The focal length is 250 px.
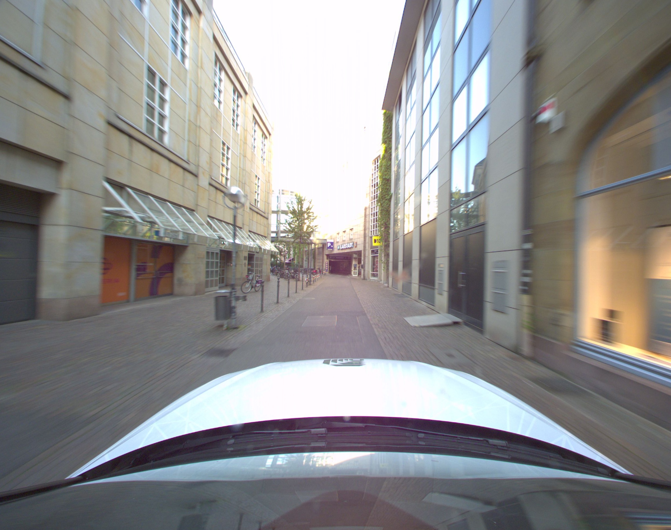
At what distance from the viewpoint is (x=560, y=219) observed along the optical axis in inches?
145

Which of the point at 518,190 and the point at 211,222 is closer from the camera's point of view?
the point at 518,190

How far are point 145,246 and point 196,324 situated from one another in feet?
18.7

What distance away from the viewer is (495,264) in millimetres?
4940

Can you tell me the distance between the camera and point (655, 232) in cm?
345

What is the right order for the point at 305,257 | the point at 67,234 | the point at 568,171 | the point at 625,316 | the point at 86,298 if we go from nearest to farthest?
the point at 568,171, the point at 625,316, the point at 67,234, the point at 86,298, the point at 305,257

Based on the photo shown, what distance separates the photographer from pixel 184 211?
10.6 meters

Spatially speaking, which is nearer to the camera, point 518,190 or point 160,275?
point 518,190

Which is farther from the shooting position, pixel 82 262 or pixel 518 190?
pixel 82 262

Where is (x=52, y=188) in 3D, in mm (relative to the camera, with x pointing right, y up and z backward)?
(-6948, 1797, -6071)

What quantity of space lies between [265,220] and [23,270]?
52.2 ft

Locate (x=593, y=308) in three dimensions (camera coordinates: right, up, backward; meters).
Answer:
(3.73, -0.65, -3.70)

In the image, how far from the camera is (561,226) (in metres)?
3.67

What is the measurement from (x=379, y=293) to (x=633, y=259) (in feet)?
32.9

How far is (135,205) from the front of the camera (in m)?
8.39

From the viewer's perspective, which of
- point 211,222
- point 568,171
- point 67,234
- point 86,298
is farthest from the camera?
point 211,222

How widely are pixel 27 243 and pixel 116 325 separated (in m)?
2.83

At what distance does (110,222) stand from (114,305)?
2853 millimetres

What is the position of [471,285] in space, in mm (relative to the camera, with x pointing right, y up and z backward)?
(3128, -512, -6004)

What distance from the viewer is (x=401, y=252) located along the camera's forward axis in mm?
13551

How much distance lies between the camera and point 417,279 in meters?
10.4

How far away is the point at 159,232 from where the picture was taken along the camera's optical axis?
378 inches

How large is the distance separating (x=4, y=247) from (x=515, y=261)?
10674 mm
